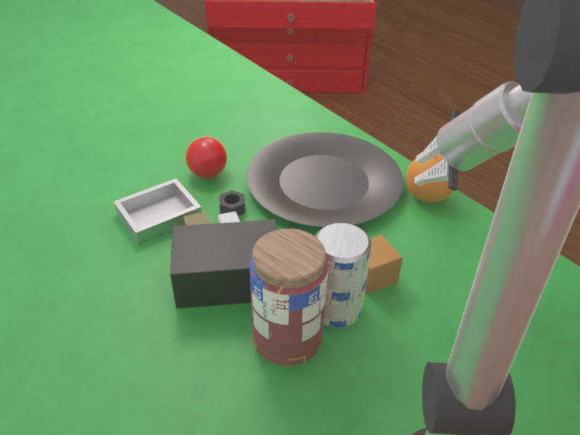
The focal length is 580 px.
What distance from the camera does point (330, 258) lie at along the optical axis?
647 millimetres

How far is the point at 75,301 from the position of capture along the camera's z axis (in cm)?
74.8

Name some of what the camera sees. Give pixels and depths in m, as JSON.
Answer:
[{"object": "ball", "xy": [206, 157], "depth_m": 0.902}, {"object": "plate", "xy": [325, 179], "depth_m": 0.945}, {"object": "can", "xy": [345, 272], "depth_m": 0.654}, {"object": "box", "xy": [214, 262], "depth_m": 0.716}]

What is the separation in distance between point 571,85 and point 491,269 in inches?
5.41

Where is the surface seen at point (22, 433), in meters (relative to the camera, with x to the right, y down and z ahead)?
(-0.281, 0.228, 0.612)

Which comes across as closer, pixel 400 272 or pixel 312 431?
pixel 312 431

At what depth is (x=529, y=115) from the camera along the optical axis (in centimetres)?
31.6

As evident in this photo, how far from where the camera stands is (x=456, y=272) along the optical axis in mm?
797

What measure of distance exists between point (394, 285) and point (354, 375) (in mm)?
155

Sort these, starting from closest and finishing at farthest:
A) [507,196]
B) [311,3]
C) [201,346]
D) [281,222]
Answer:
[507,196], [201,346], [281,222], [311,3]

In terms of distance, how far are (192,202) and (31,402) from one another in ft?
1.138

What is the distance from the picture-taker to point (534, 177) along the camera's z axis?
0.323 m

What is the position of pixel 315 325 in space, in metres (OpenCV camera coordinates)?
(0.029, 0.120, 0.646)

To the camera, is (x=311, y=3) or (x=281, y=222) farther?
(x=311, y=3)

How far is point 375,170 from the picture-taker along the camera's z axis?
3.139 feet

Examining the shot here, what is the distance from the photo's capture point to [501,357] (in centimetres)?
41.6

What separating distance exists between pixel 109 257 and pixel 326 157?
0.395 m

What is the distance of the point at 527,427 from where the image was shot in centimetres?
62.6
